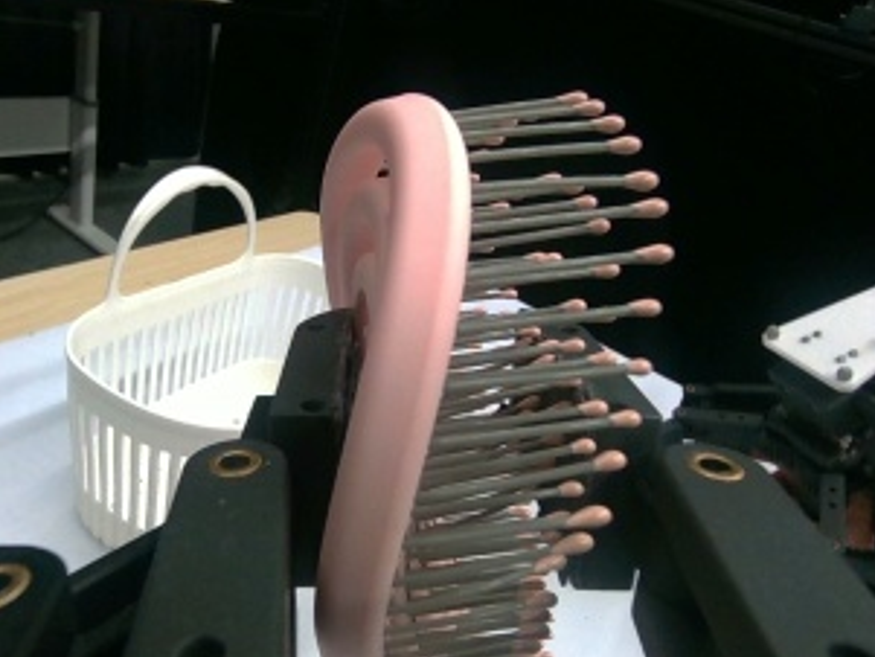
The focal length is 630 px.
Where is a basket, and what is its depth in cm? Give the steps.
Location: (178, 347)
Opposite edges: (78, 499), (255, 218)
Apparent size = √((255 - 78)² + (499 - 218)²) = 332 px
True size ≈ 16.0 cm
Depth = focal length × true size / apparent size = 630 × 16.0 / 332 = 30.4 cm
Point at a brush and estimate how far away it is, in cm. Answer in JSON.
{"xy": [443, 527], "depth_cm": 8.3}
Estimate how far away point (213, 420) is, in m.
0.358
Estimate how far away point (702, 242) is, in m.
1.248
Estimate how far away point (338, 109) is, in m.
1.575
